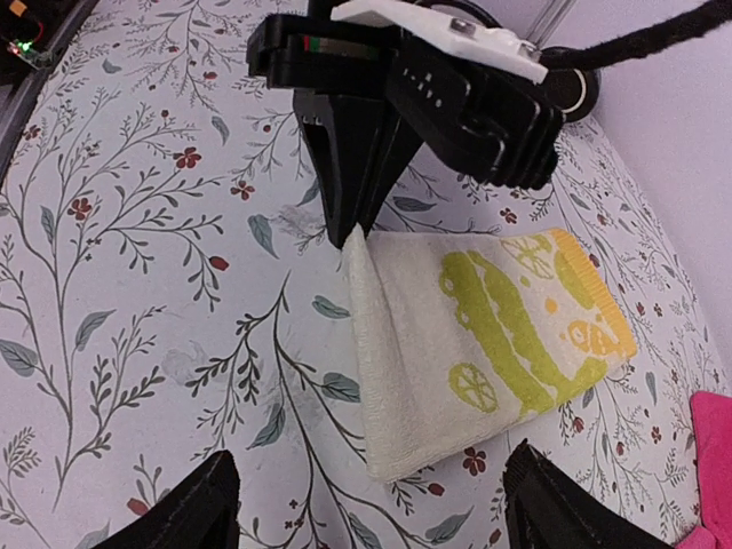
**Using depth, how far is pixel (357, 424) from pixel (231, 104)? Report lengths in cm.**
23.9 cm

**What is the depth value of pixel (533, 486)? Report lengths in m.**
0.076 m

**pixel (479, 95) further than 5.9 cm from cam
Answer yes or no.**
yes

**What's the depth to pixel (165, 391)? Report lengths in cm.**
16.1 cm

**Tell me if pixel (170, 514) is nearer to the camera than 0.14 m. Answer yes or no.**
yes

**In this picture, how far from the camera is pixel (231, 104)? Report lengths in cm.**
26.5 cm

